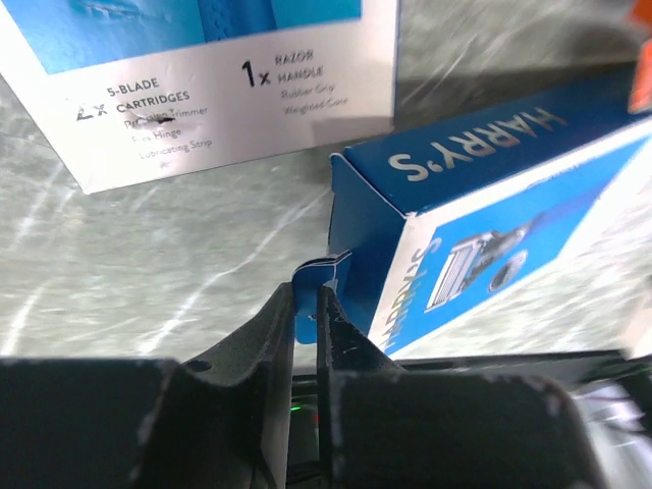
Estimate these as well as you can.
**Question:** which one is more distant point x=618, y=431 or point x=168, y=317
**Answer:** Point x=618, y=431.

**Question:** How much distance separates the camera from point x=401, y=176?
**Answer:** Roughly 0.128 m.

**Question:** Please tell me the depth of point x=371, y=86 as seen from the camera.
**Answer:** Roughly 0.142 m.

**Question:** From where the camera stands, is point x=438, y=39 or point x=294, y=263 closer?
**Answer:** Point x=438, y=39.

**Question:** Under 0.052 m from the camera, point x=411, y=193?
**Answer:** Nope.

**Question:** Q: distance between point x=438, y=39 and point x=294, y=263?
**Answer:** Roughly 0.146 m.

